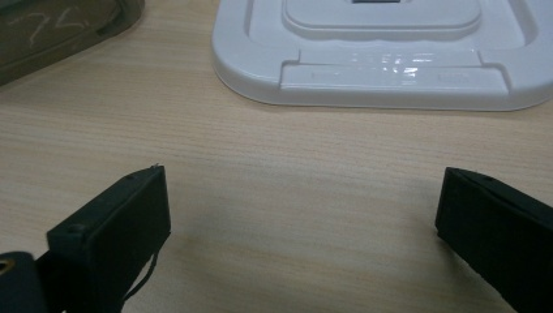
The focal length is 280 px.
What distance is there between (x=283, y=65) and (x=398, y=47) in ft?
0.184

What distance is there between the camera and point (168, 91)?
5.48 inches

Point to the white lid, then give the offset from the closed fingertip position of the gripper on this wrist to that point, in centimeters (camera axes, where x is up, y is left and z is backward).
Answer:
(384, 55), offset (5.2, -4.0, -1.6)

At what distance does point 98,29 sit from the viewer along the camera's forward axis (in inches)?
6.29

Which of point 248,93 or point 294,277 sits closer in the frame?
point 294,277

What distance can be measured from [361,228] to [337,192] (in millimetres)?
16

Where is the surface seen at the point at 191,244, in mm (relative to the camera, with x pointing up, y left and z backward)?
(-32, 30, -101)

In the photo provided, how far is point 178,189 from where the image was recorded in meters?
0.112

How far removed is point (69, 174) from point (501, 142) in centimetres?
17.9

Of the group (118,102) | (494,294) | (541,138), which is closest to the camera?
(494,294)

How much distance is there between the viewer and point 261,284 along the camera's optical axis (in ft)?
0.304

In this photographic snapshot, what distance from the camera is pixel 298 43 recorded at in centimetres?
14.0

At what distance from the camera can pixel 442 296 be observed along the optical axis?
0.287 feet

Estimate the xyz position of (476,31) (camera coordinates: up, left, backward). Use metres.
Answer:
(0.060, -0.097, -0.135)

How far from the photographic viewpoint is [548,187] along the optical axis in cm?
10.3

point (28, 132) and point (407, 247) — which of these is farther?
point (28, 132)

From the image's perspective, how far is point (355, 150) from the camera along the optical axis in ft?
0.380

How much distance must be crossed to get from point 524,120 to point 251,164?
11.6cm
